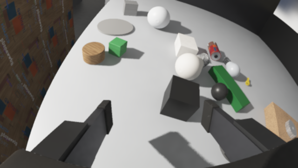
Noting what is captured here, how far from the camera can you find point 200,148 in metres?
0.15

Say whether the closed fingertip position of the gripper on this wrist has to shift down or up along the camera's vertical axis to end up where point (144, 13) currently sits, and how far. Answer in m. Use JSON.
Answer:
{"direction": "up", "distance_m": 0.249}

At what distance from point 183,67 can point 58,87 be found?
18.6 centimetres

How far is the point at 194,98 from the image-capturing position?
6.13 inches

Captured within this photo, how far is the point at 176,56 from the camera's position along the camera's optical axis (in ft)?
0.89

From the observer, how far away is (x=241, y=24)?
713 mm

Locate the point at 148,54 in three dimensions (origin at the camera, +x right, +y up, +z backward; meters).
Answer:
(-0.001, 0.054, -0.253)

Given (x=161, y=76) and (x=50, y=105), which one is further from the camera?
(x=161, y=76)

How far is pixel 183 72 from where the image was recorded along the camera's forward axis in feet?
0.68

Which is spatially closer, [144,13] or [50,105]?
[50,105]

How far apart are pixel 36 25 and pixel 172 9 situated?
0.56m

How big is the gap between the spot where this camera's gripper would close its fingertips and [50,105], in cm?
13.8

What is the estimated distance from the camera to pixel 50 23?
1.560 feet

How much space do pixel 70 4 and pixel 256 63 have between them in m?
0.95

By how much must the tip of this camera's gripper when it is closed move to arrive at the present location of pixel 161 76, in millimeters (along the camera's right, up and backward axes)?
(13, 39, -104)

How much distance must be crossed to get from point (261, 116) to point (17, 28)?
28.33 inches

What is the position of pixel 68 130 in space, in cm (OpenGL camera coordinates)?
(-4.2, -2.4, -6.1)

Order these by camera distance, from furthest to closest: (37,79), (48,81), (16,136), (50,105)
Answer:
(48,81) → (37,79) → (16,136) → (50,105)

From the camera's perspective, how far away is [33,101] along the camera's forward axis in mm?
441

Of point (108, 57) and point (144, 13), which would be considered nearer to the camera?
point (108, 57)

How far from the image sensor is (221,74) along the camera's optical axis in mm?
238

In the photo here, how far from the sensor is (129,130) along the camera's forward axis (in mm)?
153

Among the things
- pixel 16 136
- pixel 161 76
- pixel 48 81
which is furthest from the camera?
pixel 48 81

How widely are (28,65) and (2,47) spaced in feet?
0.53

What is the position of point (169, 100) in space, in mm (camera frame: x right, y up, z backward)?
(24, -18, -151)

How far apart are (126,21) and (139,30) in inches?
2.01
